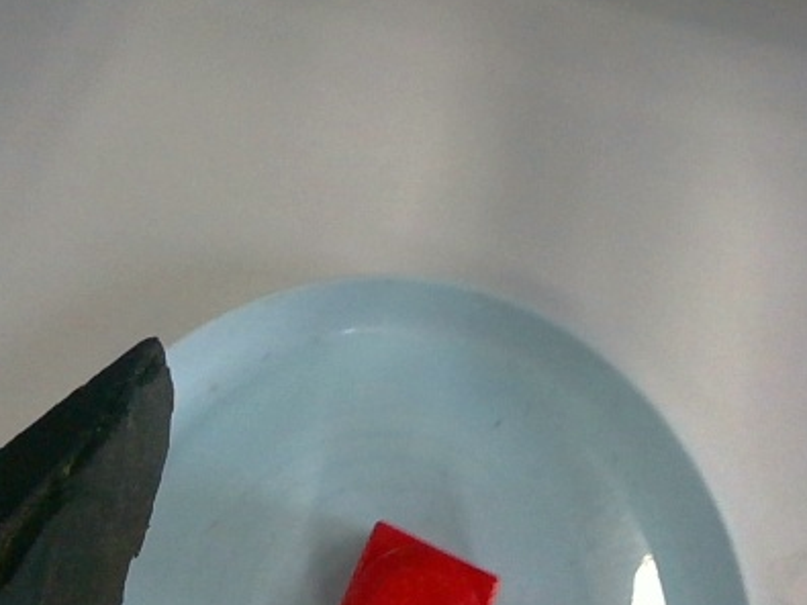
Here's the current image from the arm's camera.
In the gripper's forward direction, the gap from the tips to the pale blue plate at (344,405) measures 9.7 centimetres.
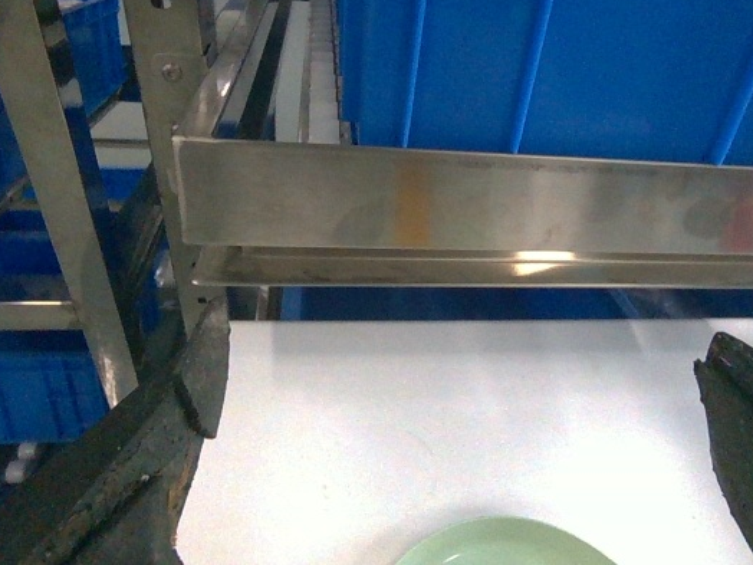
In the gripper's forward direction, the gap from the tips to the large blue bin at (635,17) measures 25.4 centimetres.
